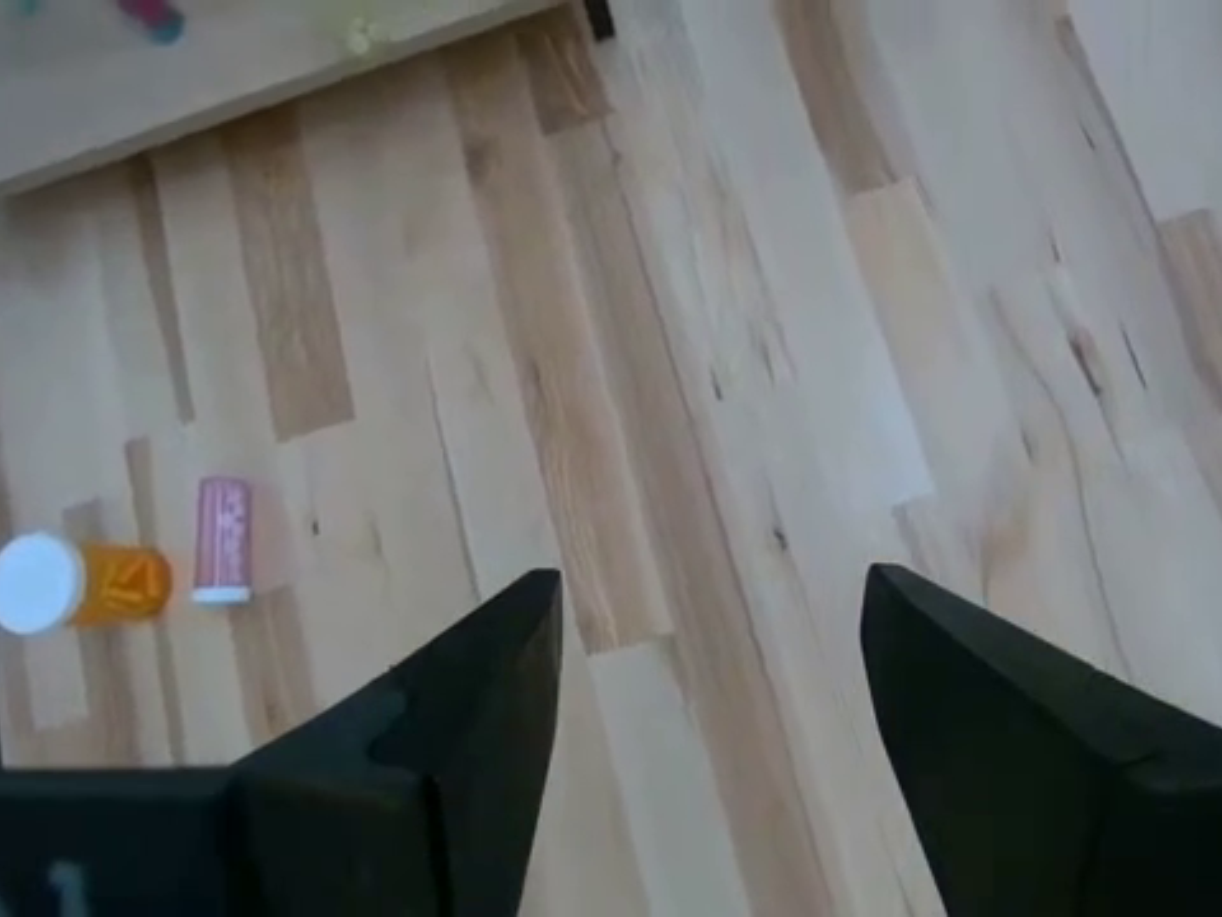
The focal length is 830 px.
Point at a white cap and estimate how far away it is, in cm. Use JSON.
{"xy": [34, 576], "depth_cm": 36.5}
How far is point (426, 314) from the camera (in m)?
0.426
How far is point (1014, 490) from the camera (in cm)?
36.7
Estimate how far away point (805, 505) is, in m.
0.381
